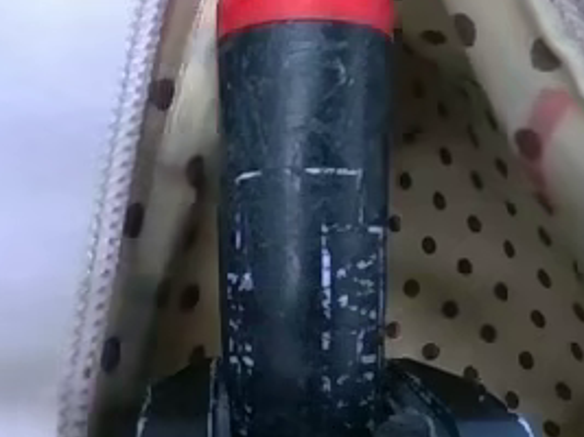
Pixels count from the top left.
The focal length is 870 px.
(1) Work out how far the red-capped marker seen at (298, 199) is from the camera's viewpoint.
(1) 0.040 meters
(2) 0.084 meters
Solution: (2) 0.084 meters
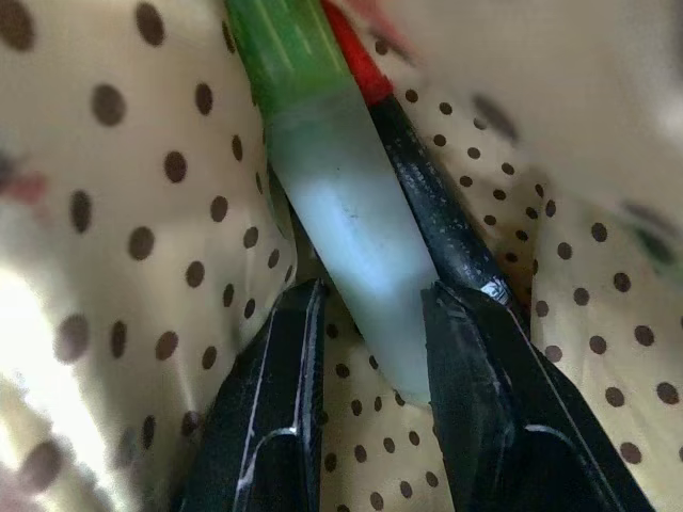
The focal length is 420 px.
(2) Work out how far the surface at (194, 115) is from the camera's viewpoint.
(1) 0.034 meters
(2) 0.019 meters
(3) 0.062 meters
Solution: (3) 0.062 meters
